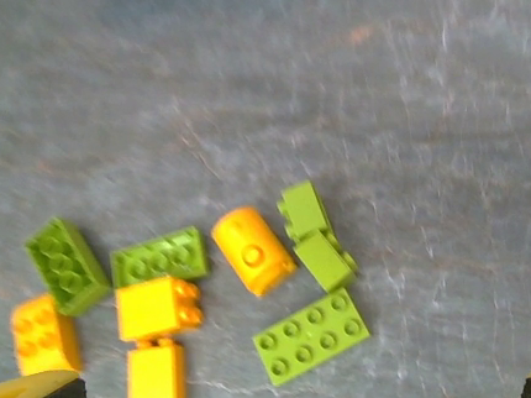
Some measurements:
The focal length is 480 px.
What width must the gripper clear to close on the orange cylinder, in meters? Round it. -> I'd estimate 0.03 meters.
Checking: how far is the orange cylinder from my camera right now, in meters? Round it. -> Depth: 0.29 meters.
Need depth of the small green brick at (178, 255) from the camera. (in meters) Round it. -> Somewhere near 0.33 meters.
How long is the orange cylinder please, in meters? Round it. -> Somewhere around 0.05 meters.
